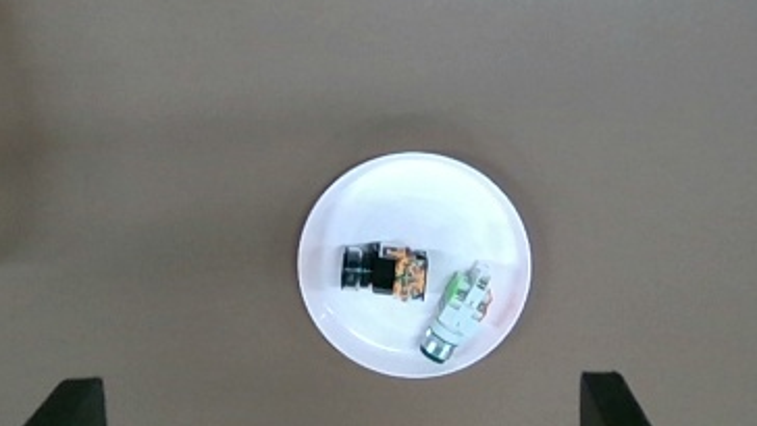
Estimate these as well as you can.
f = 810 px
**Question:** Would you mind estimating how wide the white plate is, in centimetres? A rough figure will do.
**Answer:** 18

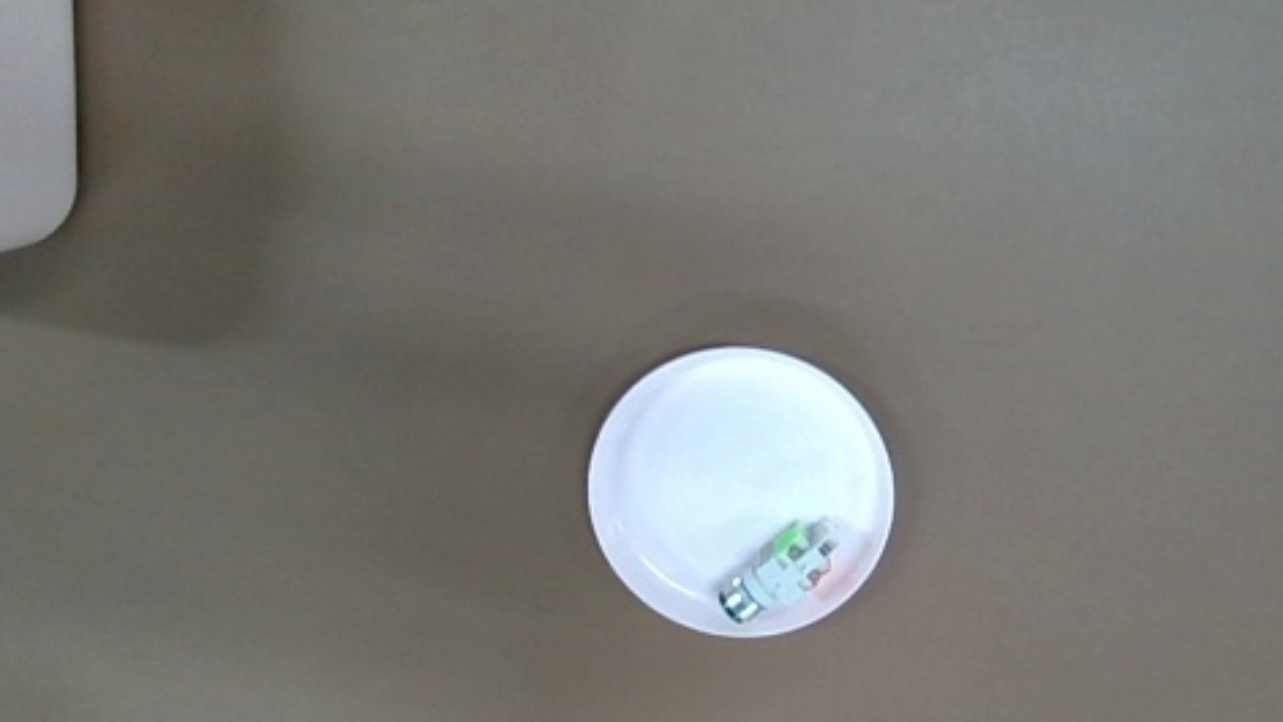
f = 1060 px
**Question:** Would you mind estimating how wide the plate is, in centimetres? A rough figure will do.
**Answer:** 18

